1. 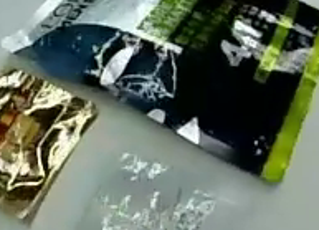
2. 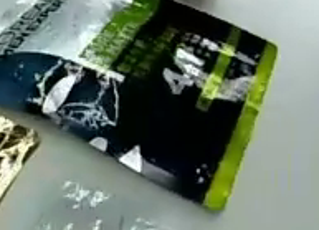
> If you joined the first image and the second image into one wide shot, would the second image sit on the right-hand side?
yes
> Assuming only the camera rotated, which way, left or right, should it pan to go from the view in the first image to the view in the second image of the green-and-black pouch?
right
